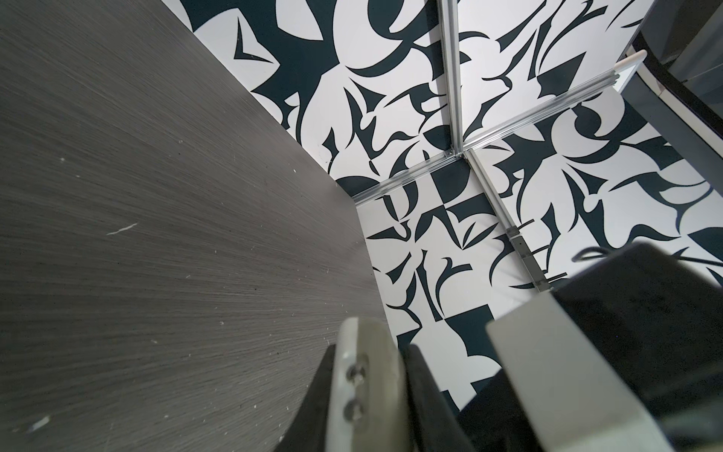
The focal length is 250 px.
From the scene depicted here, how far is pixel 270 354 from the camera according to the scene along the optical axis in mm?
294

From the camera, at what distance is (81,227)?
0.177 m

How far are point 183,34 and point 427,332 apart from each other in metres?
0.837

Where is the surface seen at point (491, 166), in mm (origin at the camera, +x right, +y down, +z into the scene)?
(415, -160, 870)

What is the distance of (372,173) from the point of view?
893 millimetres

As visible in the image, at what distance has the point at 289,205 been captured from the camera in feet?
1.533

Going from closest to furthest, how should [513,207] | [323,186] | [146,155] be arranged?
[146,155], [323,186], [513,207]

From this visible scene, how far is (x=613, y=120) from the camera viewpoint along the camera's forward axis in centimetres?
78.4

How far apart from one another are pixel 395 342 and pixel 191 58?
2.620 ft

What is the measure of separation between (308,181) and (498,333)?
568 millimetres

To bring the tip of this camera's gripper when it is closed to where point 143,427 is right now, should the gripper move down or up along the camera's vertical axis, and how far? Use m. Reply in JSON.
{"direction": "down", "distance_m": 0.081}

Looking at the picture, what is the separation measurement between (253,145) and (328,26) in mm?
253

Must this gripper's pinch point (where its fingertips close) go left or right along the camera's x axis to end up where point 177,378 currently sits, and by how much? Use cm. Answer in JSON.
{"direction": "left", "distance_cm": 15.0}

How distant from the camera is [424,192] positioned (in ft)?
3.021

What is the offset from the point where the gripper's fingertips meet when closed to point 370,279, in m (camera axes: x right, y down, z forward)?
(0.001, 0.129, 0.670)

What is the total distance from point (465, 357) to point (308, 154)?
68.8 centimetres

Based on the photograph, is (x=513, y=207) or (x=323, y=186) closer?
(x=323, y=186)

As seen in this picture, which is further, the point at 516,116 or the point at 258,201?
the point at 516,116

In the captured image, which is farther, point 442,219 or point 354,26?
point 442,219

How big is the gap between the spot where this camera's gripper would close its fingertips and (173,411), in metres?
0.192

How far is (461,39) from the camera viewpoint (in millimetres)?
566

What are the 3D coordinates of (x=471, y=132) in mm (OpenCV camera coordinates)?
(343, -268, 863)

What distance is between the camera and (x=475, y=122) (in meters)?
0.824

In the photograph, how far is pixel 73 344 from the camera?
154 millimetres

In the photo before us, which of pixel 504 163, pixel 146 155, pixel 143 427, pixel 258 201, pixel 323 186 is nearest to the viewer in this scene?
pixel 143 427

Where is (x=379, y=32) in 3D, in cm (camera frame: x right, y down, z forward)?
(1.8, -34.4, 50.8)

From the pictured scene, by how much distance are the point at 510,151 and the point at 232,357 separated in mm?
929
